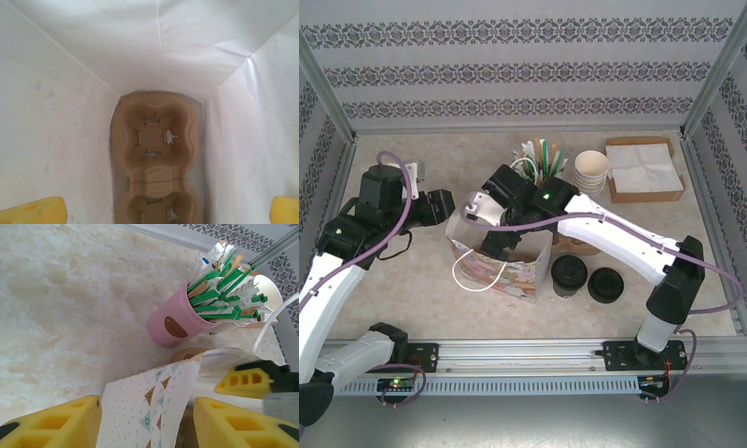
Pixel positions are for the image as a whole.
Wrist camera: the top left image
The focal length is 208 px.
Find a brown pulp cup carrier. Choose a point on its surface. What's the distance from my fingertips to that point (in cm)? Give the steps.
Where the fingertips would meet: at (168, 207), depth ≈ 9.3 cm
Brown pulp cup carrier: at (154, 131), depth ≈ 27.9 cm
Ahead = object depth - fingertip depth = 27.9 - 9.3 = 18.6 cm
Right of the fingertips ≈ -1.8 cm
Down from the fingertips ≈ -3.1 cm
Total distance = √(ahead² + right² + down²) = √(18.6² + (-1.8)² + (-3.1)²) = 18.9 cm
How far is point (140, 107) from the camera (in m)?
0.245
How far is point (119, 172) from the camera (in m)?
0.247
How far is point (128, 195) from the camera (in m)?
0.240
